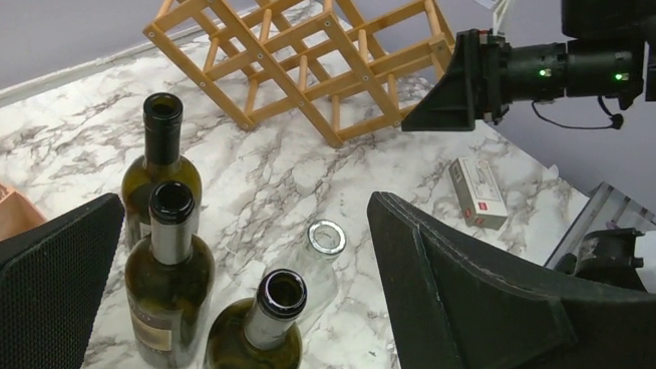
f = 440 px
How far is it, along the gripper's heading, from the fingertips to the wine bottle seen at x=159, y=166? -> 13.9 cm
Does the wine bottle seen at x=159, y=166 lie on the left-hand or right-hand side of the gripper? -> left
